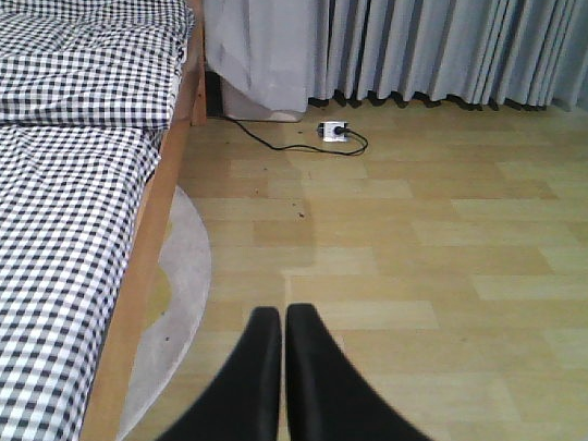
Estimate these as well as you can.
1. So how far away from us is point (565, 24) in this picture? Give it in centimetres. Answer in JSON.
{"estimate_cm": 223.9}
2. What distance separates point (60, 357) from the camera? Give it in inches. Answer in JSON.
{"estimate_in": 25.4}
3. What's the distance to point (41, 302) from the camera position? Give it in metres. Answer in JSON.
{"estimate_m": 0.703}
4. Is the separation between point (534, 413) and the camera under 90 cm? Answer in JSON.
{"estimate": false}
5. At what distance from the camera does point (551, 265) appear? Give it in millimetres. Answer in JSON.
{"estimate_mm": 1603}
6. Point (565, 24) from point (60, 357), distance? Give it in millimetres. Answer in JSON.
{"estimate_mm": 2329}
